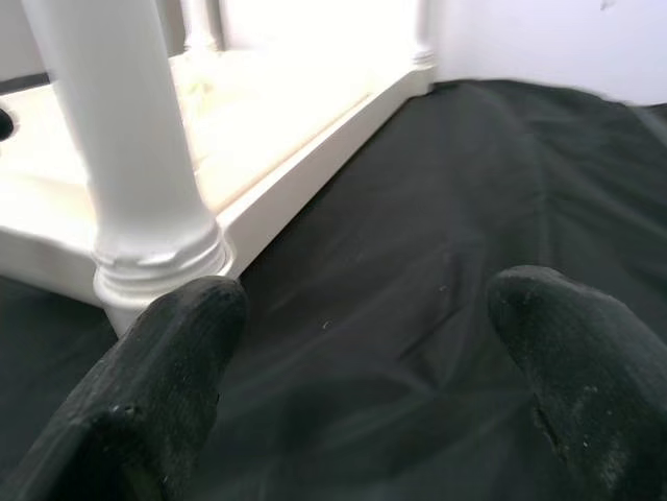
point (x=662, y=422) observed depth: 5.5 centimeters.
point (x=94, y=57) observed depth: 11.9 centimeters.
point (x=5, y=383) observed depth: 16.3 centimeters.
point (x=626, y=285) observed depth: 20.1 centimeters.
point (x=131, y=218) observed depth: 14.7 centimeters.
point (x=384, y=382) observed depth: 15.6 centimeters.
point (x=165, y=275) observed depth: 15.3 centimeters.
